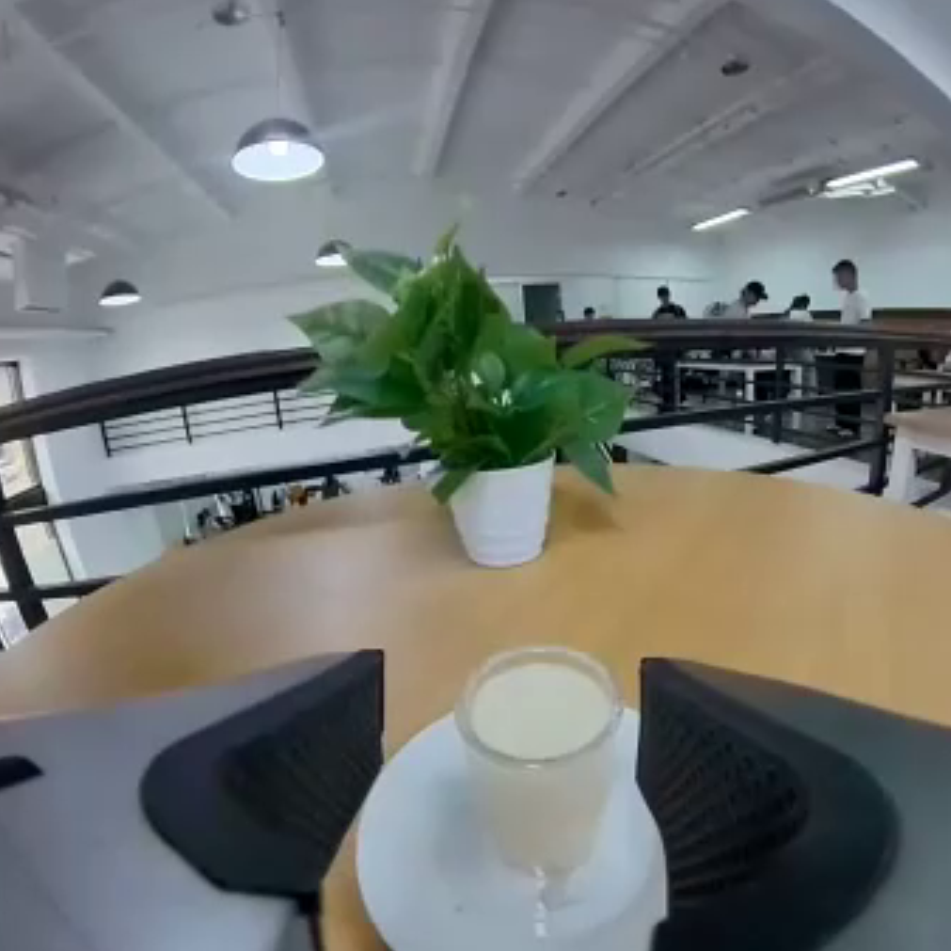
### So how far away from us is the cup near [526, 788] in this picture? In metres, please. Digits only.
0.108

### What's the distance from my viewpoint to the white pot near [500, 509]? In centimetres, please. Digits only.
35.4

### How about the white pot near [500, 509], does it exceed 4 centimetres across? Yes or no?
Yes.

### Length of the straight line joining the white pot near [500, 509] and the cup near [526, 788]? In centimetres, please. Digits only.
25.4

